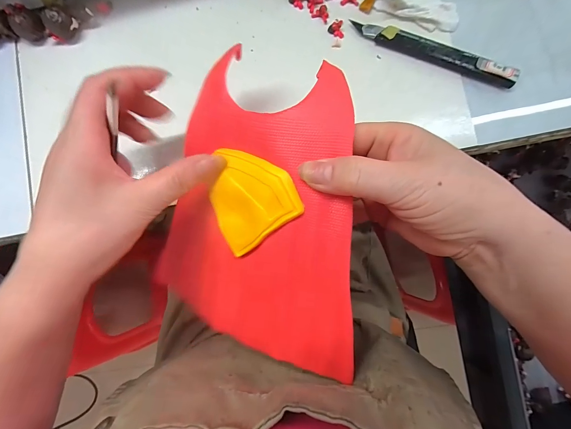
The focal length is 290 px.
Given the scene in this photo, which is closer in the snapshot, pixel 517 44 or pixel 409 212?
pixel 409 212

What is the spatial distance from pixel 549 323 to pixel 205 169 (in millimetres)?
237

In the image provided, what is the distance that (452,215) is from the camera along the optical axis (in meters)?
0.15

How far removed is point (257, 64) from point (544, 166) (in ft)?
1.77

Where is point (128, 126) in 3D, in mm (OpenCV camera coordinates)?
(-116, -65, 213)

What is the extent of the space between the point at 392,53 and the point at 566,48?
0.15 metres

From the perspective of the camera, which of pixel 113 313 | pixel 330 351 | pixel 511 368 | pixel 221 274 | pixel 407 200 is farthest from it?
pixel 113 313

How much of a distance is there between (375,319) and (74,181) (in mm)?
317

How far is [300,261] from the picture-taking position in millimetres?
190

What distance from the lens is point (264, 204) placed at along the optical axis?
0.610 ft

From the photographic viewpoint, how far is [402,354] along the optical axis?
0.694 feet

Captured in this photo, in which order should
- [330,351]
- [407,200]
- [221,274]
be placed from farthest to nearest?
[221,274] > [330,351] > [407,200]

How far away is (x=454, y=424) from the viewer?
0.531 feet

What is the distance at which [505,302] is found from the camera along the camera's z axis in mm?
187

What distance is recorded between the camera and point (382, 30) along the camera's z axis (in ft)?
0.82

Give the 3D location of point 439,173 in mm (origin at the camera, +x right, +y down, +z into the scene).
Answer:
(81, -22, 153)

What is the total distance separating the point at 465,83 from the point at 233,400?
0.30 meters

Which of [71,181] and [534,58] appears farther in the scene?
[534,58]

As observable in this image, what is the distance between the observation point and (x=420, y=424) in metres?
0.15

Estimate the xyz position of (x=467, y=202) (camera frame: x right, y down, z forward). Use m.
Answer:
(0.093, -0.006, 0.147)

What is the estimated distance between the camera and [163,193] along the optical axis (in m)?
0.18

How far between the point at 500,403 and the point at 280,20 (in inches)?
22.29

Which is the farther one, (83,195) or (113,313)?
(113,313)
